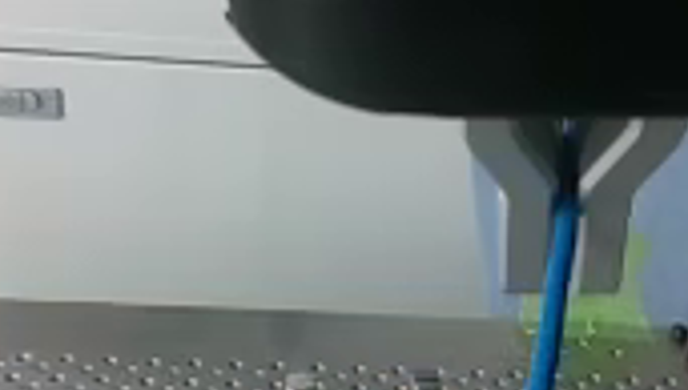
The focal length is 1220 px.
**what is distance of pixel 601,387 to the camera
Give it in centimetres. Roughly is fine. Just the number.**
60

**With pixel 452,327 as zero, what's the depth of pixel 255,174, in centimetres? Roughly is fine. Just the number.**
46

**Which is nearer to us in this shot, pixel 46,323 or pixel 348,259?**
pixel 46,323

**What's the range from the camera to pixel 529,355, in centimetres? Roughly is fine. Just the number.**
63

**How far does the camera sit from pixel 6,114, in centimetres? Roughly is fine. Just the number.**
110

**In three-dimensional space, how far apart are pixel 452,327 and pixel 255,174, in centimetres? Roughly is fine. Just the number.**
49

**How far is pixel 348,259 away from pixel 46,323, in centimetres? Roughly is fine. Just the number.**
53

